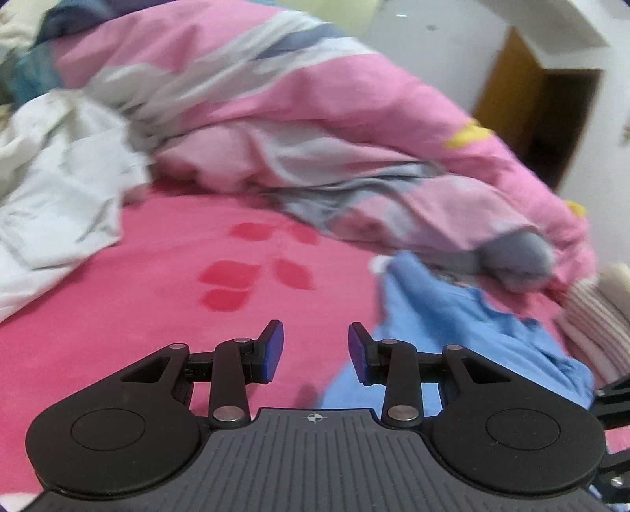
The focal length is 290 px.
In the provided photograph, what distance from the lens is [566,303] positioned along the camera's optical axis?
47.0cm

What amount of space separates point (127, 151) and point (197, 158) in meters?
0.089

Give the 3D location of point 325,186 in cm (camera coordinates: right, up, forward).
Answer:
(1.4, 10.2, 40.4)

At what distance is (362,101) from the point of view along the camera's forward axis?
13.78 inches

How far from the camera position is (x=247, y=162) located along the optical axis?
13.78 inches

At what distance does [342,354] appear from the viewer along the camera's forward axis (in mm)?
231

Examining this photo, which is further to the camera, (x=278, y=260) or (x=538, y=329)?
(x=538, y=329)

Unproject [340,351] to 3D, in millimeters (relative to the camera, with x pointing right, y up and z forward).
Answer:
(20, -75, 233)

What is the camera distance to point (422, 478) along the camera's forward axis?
0.042m

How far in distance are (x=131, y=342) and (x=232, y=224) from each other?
200mm

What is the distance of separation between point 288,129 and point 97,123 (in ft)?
0.782

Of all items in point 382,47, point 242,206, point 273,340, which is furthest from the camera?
point 382,47

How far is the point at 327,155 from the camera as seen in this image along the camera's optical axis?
1.236 ft

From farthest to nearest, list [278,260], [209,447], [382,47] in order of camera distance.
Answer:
1. [382,47]
2. [278,260]
3. [209,447]

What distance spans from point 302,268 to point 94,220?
219 millimetres

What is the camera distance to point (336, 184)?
0.407 m

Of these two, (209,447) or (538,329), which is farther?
(538,329)

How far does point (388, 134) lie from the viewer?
0.398 meters

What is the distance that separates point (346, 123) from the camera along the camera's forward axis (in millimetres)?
371

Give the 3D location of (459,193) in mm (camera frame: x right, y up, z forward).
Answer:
(228, 105, 422)

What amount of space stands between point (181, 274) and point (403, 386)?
0.697ft

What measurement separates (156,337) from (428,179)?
0.419 meters

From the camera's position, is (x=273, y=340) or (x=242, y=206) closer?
(x=273, y=340)
